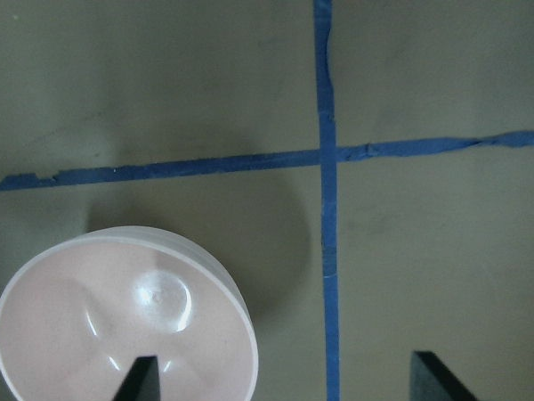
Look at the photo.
Need to know: does aligning with the bowl near (113, 296) require a leftward move of the jaws? Reply YES or NO. Answer: YES
How far does the camera sit from the bowl near (113, 296)? Use a full sentence. Answer: The camera depth at the bowl near (113, 296) is 28.4 centimetres.
